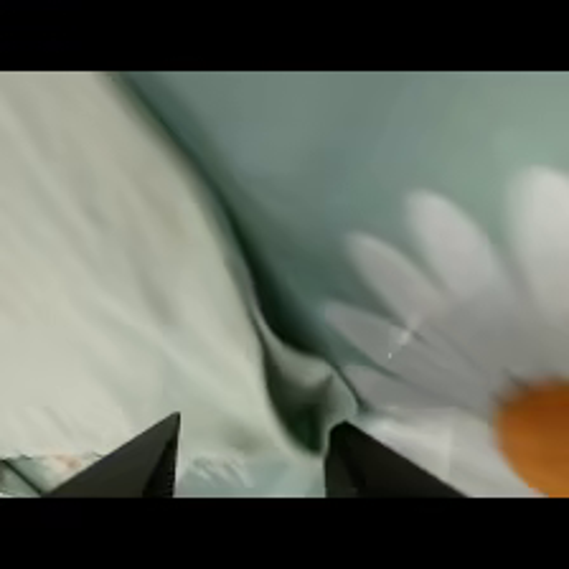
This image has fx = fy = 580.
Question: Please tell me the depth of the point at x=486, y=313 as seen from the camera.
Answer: Looks like 0.137 metres.

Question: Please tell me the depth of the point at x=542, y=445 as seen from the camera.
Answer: Looks like 0.153 metres.

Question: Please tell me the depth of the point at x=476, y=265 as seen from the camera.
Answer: Looks like 0.130 metres.

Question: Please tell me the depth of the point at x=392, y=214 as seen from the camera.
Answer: Looks like 0.134 metres.

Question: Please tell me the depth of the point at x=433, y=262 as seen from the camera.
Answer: Looks like 0.136 metres.

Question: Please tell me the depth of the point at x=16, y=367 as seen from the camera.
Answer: Looks like 0.314 metres.

